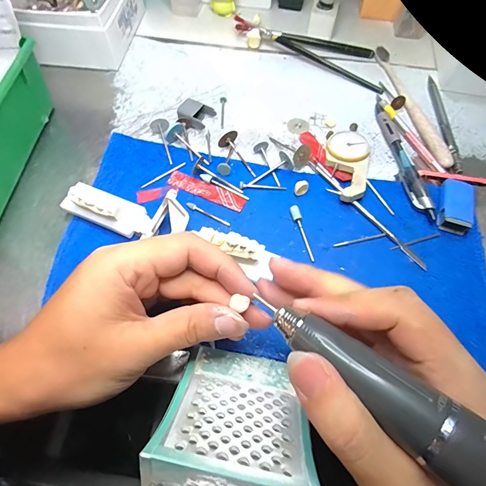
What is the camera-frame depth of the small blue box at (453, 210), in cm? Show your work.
Opposite edges: (455, 179), (455, 234)
Physical size across the line of sight ≈ 4.5 cm
Size in pixels = 234 - 179 = 55 px
Focal length ≈ 330 px
Depth = focal length · physical size / size in pixels = 330 · 4.5 / 55 = 27.0 cm
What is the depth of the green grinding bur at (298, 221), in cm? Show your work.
Opposite edges: (293, 204), (312, 262)
Physical size across the line of sight ≈ 4.8 cm
Size in pixels = √((312 - 293)² + (262 - 204)²) = 61 px
Depth = focal length · physical size / size in pixels = 330 · 4.8 / 61 = 26.0 cm
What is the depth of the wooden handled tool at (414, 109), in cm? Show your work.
Opposite edges: (375, 48), (450, 168)
Physical size across the line of sight ≈ 14.5 cm
Size in pixels = √((450 - 375)² + (168 - 48)²) = 142 px
Depth = focal length · physical size / size in pixels = 330 · 14.5 / 142 = 33.7 cm
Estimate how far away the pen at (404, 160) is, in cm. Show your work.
Opposite edges: (376, 102), (435, 222)
Physical size across the line of sight ≈ 12.2 cm
Size in pixels = √((435 - 376)² + (222 - 102)²) = 134 px
Depth = focal length · physical size / size in pixels = 330 · 12.2 / 134 = 30.0 cm
